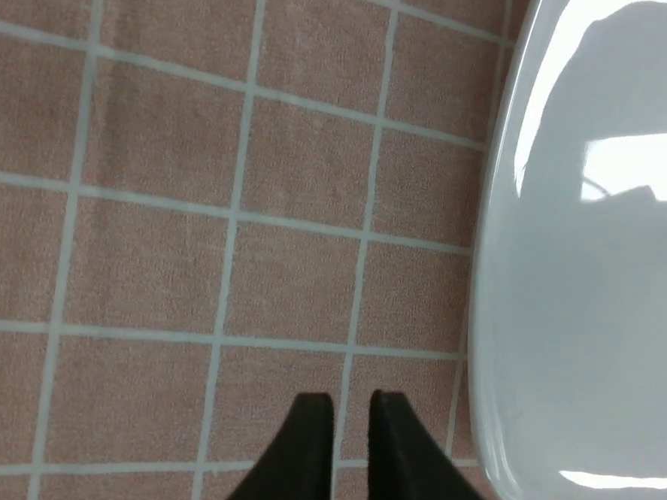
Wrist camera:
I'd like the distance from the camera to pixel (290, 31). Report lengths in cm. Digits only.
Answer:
21.9
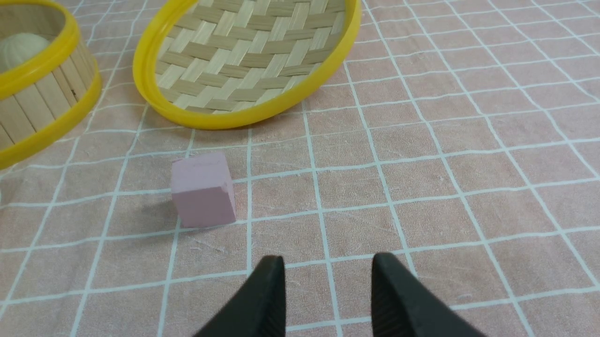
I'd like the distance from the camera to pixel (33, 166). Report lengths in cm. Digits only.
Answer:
34.0
